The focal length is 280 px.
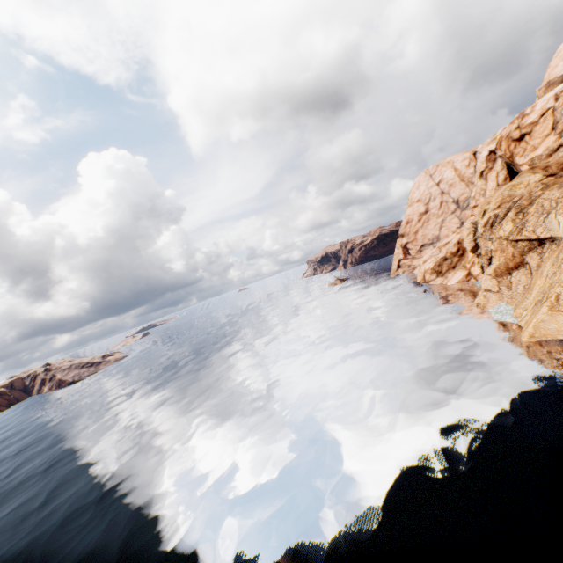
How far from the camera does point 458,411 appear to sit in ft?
72.5

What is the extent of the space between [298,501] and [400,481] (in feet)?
23.0

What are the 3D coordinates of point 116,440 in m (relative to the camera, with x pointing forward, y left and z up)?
(41.12, 24.10, -23.20)

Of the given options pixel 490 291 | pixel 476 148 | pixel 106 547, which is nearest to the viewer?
pixel 106 547

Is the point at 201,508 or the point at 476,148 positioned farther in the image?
the point at 476,148

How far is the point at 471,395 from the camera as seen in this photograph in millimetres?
23344

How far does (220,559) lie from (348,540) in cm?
812

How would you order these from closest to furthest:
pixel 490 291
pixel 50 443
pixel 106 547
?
pixel 106 547
pixel 490 291
pixel 50 443

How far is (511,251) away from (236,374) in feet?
149

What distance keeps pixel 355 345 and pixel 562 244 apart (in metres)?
26.7

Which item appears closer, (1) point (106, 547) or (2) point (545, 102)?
(1) point (106, 547)

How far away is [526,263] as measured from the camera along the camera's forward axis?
3531 cm

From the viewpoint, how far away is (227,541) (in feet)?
60.2

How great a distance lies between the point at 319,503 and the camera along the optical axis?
18.6 m

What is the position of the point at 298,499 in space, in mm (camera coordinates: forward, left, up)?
(19578, -1193, -15142)

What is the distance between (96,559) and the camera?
68.7 feet

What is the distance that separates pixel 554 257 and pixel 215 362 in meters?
58.8

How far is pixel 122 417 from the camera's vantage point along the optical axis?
4997 cm

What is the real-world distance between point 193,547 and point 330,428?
13.2m

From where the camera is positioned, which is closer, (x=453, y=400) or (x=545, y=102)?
(x=453, y=400)

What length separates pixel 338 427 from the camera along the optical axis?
83.6 feet

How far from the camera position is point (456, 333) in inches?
1369

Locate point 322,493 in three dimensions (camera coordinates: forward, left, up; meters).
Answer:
(19.36, -2.81, -14.55)
